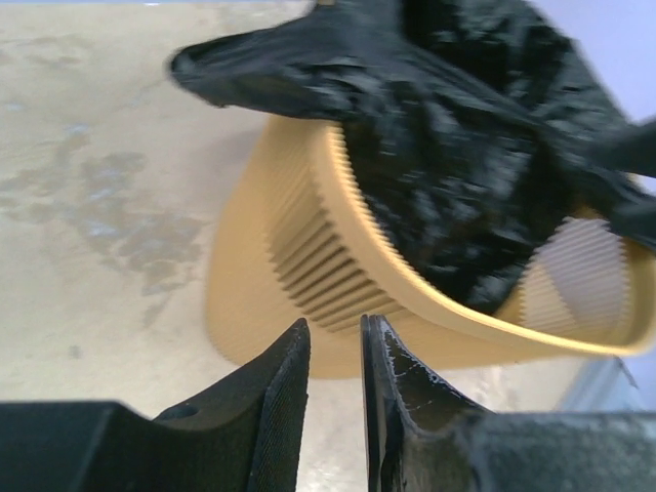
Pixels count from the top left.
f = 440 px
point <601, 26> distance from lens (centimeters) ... 56.5
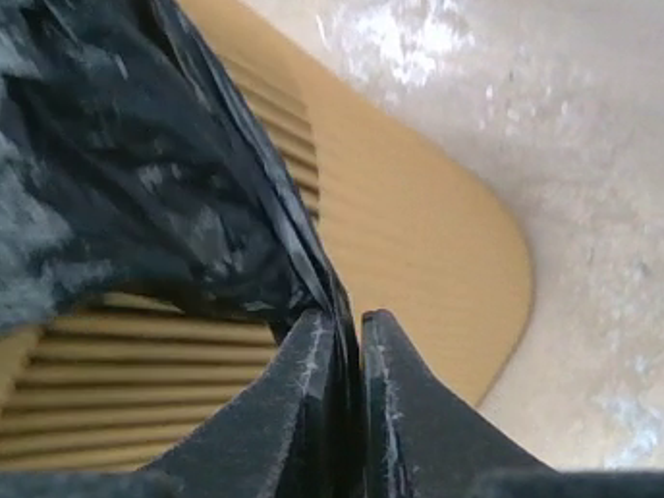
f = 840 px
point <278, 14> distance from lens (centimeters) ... 49.6
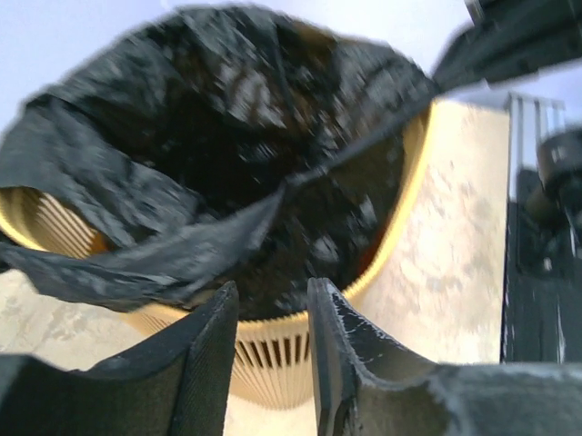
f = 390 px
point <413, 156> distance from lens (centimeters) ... 24.1
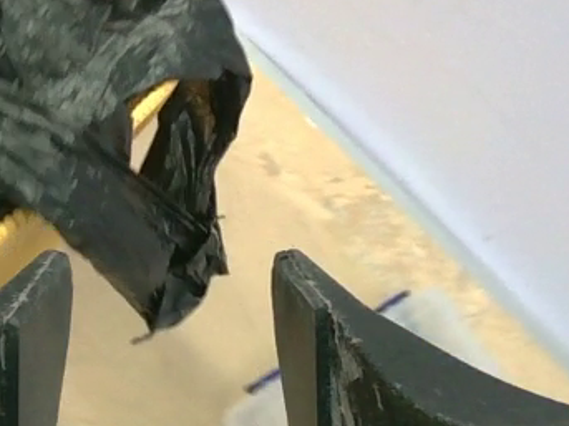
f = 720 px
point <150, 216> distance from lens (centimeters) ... 18.3
